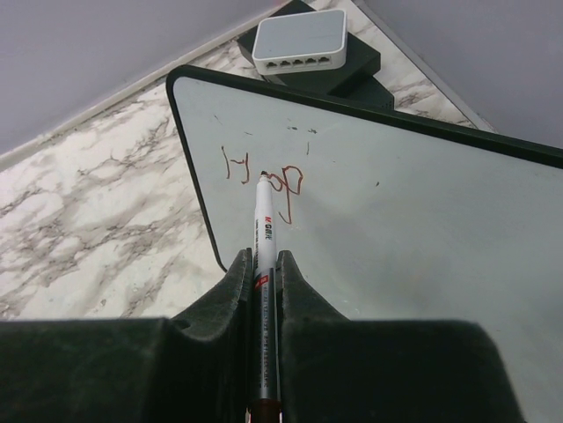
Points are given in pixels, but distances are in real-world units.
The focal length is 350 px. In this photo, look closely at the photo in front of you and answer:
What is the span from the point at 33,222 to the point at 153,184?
182mm

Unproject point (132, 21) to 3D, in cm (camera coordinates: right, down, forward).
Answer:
(-21.2, -26.9, 47.6)

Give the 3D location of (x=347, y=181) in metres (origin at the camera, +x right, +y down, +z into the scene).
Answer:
(0.034, -0.017, 0.185)

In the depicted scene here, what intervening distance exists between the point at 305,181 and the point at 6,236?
0.476m

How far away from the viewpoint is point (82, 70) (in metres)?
0.501

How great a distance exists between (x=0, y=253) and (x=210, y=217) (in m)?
0.367

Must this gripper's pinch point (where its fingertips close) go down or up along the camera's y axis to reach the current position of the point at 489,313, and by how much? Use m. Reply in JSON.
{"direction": "down", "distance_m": 0.037}

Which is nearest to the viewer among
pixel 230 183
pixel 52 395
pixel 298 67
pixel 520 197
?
pixel 52 395

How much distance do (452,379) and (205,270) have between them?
362 mm

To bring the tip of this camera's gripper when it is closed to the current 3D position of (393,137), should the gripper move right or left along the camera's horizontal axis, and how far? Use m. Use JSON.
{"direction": "right", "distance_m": 0.055}

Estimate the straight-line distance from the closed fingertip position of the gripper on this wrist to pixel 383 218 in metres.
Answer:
0.074

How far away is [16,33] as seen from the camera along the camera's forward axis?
43.1 cm

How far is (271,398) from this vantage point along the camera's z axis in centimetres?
8.5

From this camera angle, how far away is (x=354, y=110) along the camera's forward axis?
155mm

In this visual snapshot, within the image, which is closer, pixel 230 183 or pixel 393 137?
pixel 393 137

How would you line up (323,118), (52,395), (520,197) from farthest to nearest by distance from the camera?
(323,118) → (520,197) → (52,395)

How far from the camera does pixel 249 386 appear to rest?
0.090 metres

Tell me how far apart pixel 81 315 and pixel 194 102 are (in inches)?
12.33

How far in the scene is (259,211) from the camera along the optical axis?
0.159 metres

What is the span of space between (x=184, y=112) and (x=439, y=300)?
0.196 m

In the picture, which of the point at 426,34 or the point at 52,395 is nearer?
the point at 52,395

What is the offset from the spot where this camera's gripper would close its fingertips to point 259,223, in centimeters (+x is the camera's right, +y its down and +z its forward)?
(-0.5, -1.5, 0.3)

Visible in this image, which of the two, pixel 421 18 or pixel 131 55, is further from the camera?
pixel 131 55

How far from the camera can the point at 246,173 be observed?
8.83 inches

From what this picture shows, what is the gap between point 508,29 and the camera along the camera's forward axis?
31.7cm

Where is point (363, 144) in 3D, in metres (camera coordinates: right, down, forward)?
(0.038, -0.033, 0.164)

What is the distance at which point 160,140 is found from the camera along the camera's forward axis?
18.53 inches
